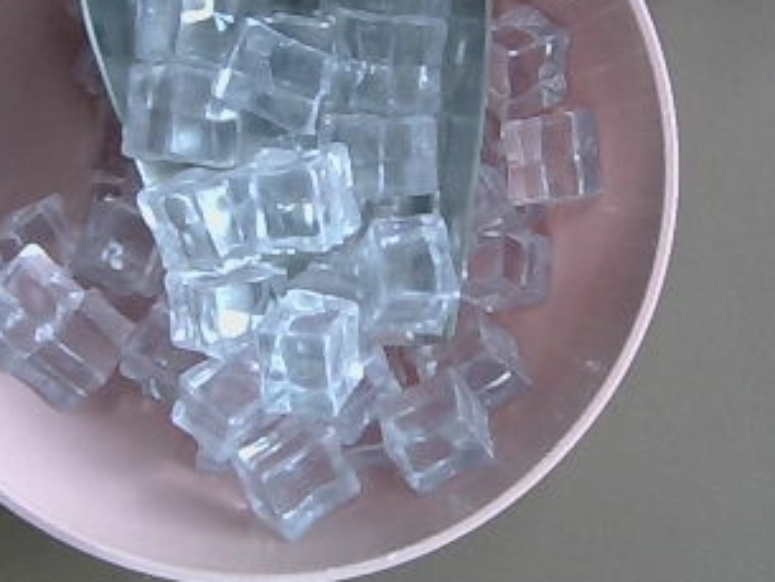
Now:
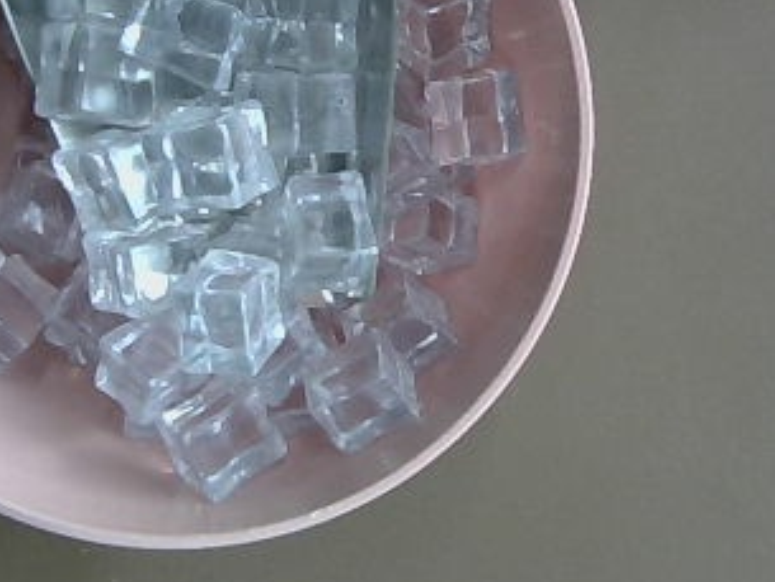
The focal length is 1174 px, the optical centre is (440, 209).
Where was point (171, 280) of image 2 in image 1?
[253, 320]
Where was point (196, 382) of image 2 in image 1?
[271, 419]
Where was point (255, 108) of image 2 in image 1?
[340, 151]
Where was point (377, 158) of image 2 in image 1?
[461, 202]
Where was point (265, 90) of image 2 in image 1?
[349, 132]
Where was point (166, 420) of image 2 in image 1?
[242, 457]
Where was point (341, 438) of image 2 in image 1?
[415, 477]
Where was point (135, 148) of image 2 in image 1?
[220, 189]
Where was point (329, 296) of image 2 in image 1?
[409, 337]
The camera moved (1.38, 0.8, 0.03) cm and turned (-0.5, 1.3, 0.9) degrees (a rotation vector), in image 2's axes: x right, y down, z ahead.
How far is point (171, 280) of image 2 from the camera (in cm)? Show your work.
Same point in image 1: (253, 320)
Lens distortion: small
With the camera's turn undone = (253, 320) rotated by (0.5, -1.3, -0.9) degrees = (227, 313)
Parallax in x = 227 - 171 = 56 px
Pixels from centre = 227 - 440 = -213 px
Depth = (focal length · move right - pixels from centre · move ahead) / parallax = (1174 · 1.38 - (-213) · 0.03) / 56 = (1620.12 - (-6.39)) / 56 = 1626.51 / 56 = 29.0 cm
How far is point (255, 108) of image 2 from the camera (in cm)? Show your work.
Same point in image 1: (340, 151)
Lens distortion: small
With the camera's turn undone = (340, 151) rotated by (0.5, -1.3, -0.9) degrees = (312, 142)
Parallax in x = 312 - 255 = 57 px
Pixels from centre = 312 - 440 = -128 px
Depth = (focal length · move right - pixels from centre · move ahead) / parallax = (1174 · 1.38 - (-128) · 0.03) / 57 = (1620.12 - (-3.84)) / 57 = 1623.96 / 57 = 28.5 cm
